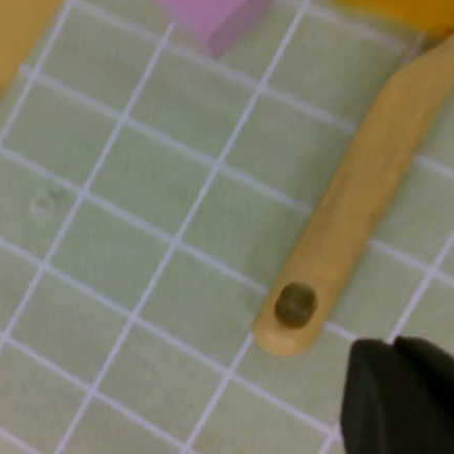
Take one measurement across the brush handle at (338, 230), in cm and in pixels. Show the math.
Real size ≈ 14.7 cm
Opposite edges: (271, 351), (445, 40)
Apparent size = √((445 - 271)² + (351 - 40)²) = 356 px
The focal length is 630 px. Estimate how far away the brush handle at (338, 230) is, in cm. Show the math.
Distance from the camera = focal length × real size / apparent size = 630 × 14.7 / 356 = 26.0 cm
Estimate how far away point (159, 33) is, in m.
0.282
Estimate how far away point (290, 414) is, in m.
0.270
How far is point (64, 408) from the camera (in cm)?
28.6
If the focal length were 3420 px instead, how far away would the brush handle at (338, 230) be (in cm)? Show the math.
Distance from the camera = focal length × real size / apparent size = 3420 × 14.7 / 356 = 141.2 cm
